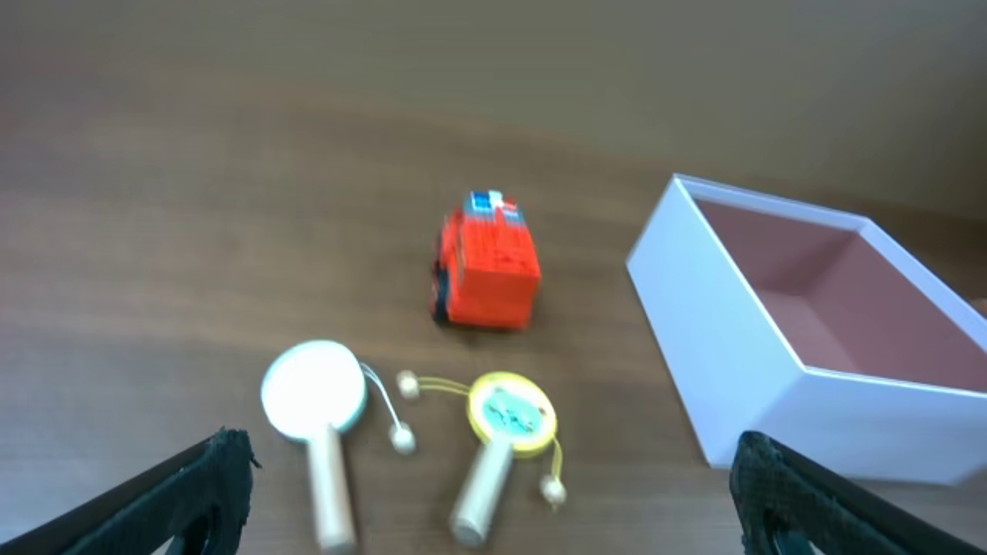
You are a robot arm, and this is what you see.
### Please report the distance between the lens and the red toy truck at (485, 270). In cm, please.
Around 28.7 cm.

### hand lined up w/ the red toy truck at (485, 270) to within 2.3 cm?
No.

